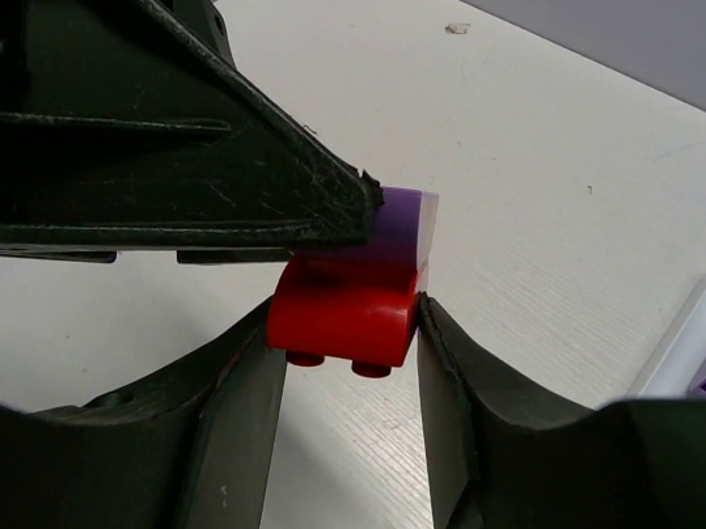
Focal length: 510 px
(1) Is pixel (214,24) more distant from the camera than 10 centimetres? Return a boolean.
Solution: true
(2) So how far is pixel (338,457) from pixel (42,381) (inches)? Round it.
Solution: 9
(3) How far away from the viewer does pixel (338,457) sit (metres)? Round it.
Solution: 0.33
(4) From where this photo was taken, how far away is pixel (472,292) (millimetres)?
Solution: 394
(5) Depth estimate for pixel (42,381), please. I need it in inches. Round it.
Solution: 15
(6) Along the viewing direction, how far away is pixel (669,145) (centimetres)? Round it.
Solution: 47
